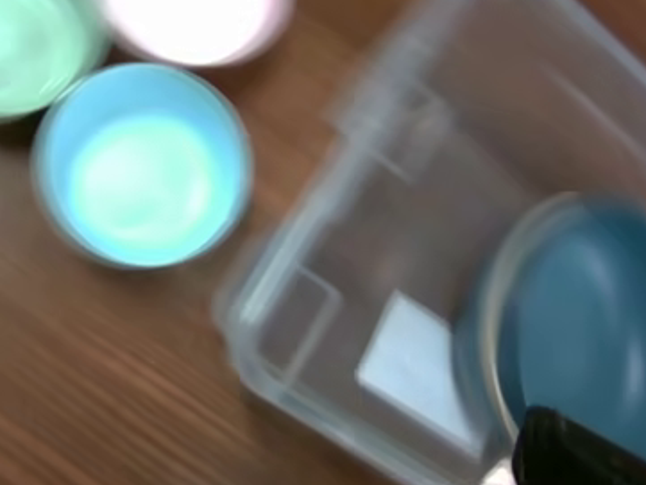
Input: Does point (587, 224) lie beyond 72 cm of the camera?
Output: no
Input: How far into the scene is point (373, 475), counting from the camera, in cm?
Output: 42.6 cm from the camera.
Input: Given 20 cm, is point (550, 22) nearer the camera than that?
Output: no
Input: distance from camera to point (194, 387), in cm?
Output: It's about 37.7 cm away.
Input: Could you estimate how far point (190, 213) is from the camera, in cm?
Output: Its depth is about 37.5 cm.
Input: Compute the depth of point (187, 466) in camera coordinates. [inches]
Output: 14.7 in from the camera.
